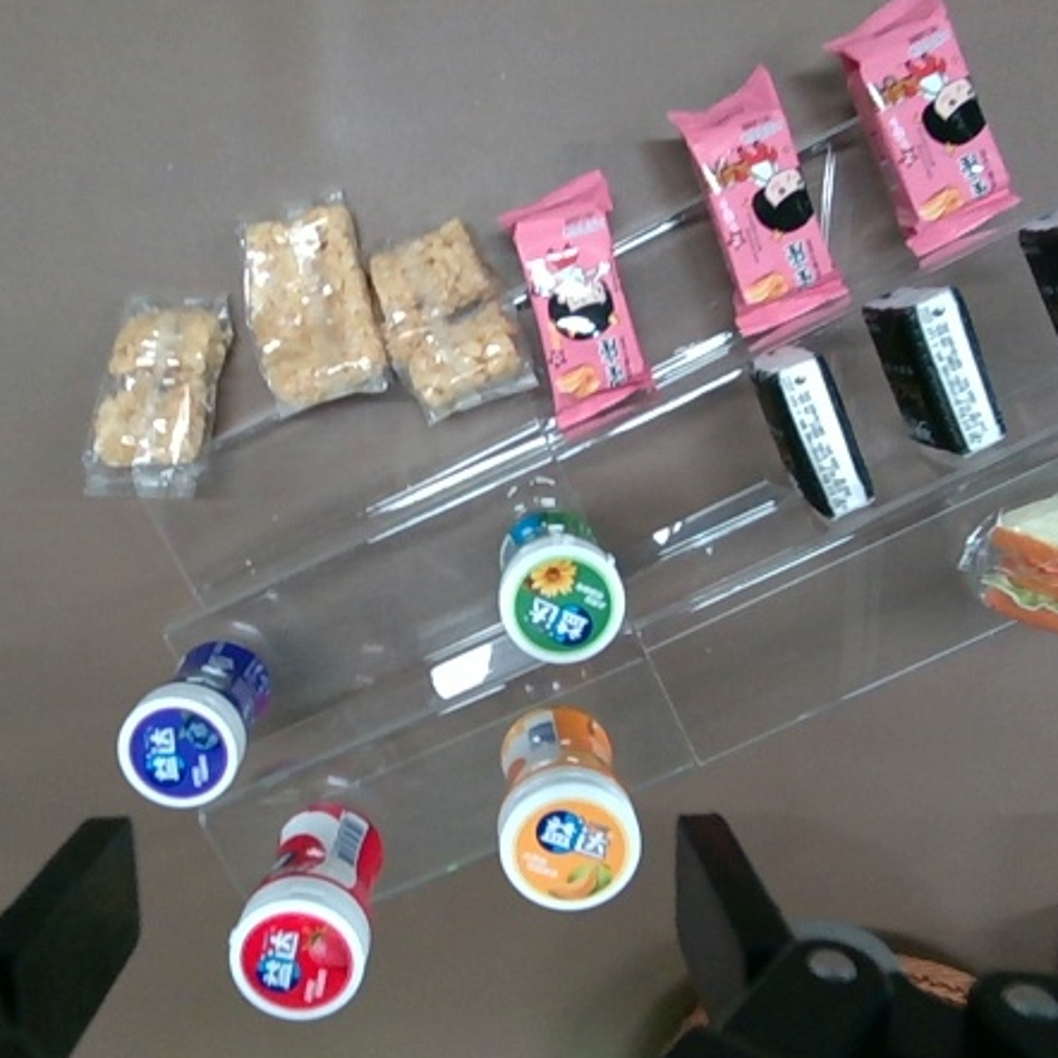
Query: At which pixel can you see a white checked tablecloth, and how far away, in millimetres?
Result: No white checked tablecloth in view, so I can't say.
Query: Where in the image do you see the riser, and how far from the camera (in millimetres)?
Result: 594,738, 416mm
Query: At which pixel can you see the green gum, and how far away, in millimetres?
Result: 558,597, 404mm
